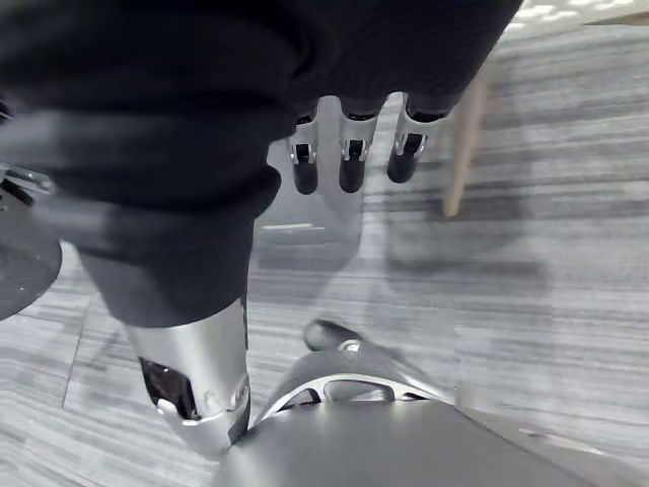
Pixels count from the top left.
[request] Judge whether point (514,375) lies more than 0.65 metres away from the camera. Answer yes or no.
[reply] no
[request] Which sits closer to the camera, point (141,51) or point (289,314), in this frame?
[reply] point (141,51)
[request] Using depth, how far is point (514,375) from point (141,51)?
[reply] roughly 0.590 metres
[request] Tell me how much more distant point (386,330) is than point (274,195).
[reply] by 0.488 metres
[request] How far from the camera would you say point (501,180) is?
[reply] Close to 0.552 metres.
